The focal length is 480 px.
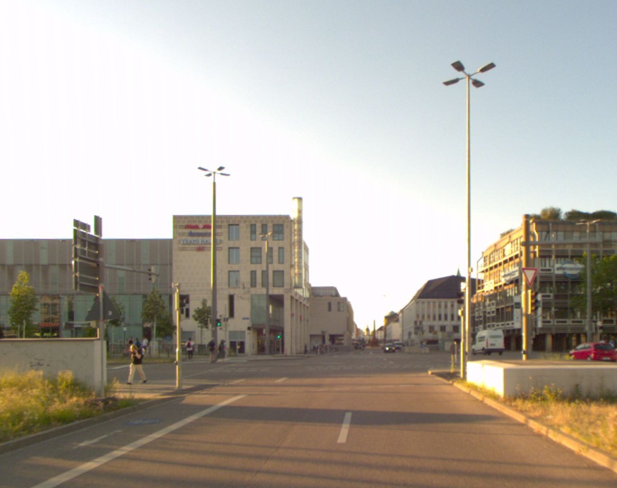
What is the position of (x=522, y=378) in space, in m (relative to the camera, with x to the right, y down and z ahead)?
(4.66, 2.86, 9.76)

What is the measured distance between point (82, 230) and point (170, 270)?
179 ft

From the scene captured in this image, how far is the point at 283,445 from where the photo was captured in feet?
23.9

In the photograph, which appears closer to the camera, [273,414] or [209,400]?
[273,414]

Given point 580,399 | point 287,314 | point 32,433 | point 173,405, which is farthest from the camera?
point 287,314

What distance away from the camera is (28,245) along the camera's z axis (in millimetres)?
77241

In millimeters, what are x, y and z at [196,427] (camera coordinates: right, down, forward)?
(-2201, 3622, 9282)

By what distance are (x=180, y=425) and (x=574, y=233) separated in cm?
7954

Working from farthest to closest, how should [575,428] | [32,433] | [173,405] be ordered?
[173,405] > [32,433] > [575,428]

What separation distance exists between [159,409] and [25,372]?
12.9 feet

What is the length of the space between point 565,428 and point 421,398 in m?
5.25

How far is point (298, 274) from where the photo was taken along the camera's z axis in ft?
245

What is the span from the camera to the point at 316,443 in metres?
7.36

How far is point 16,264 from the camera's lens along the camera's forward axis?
252 ft

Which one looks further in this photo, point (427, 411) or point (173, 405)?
point (173, 405)

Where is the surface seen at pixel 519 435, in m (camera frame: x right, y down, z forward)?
(3.49, 3.11, 7.26)

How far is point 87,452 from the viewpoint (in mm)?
7575

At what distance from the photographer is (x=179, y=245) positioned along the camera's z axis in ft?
249

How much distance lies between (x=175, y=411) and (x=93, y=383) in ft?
9.06

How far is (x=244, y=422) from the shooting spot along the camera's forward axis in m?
9.57

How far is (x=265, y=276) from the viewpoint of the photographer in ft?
244

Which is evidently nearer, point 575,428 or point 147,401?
point 575,428

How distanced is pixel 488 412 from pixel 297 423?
406 cm
